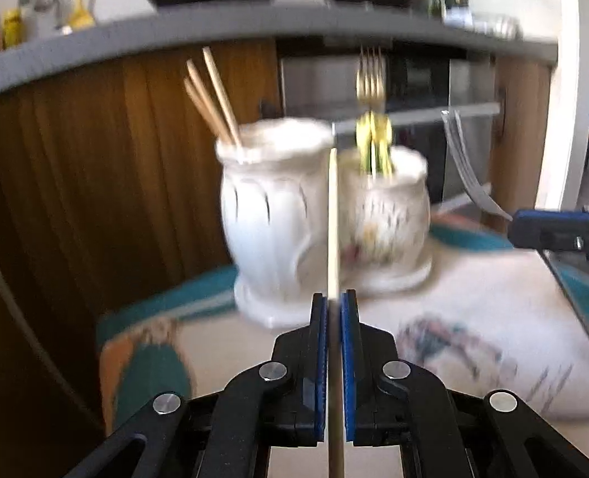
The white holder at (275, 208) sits 22.1 cm from the camera.
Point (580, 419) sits 14.9 cm from the camera.
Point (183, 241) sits 49.2 cm from the camera.
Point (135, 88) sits 37.2 cm from the camera.
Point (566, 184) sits 96.9 cm from the camera.
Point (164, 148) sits 42.4 cm from the camera.
